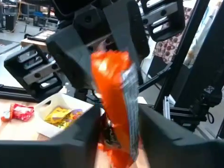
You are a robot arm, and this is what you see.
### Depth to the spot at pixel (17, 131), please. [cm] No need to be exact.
approx. 44 cm

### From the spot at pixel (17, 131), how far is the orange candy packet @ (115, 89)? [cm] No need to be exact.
approx. 49 cm

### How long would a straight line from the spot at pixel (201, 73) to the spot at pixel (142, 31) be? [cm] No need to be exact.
approx. 229 cm

